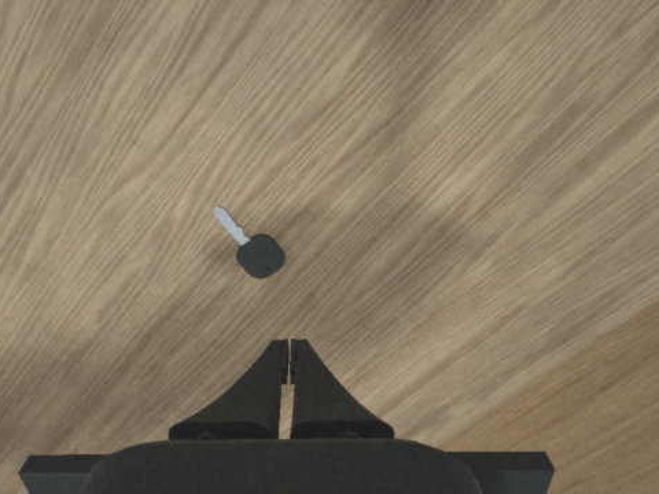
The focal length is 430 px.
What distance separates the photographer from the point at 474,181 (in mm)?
234

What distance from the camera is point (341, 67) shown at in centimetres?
20.3

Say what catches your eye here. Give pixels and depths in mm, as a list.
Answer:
- key (253, 249): 242 mm

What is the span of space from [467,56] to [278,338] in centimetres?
19.2

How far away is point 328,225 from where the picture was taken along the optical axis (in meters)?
0.241

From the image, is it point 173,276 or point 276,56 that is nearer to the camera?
point 276,56

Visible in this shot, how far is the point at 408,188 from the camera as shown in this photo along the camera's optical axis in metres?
0.233

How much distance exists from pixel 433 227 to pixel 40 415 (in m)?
0.308

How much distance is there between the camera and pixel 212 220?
23.5 centimetres

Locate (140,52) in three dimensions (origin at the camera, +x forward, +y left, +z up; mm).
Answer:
(193, 89, 91)

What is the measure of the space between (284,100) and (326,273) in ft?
0.335

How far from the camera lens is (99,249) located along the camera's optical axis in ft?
0.785

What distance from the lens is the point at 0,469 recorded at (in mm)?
326

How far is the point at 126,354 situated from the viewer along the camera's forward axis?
0.277m

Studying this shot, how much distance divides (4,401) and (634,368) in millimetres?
1415

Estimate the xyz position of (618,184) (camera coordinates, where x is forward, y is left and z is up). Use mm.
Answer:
(240, -154, 34)
